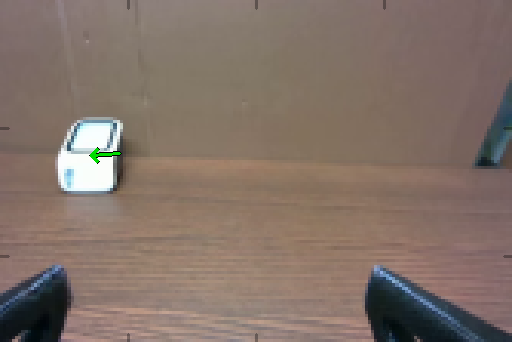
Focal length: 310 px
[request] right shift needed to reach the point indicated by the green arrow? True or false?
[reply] false
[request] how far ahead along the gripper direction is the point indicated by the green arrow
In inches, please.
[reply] ~15.0 inches
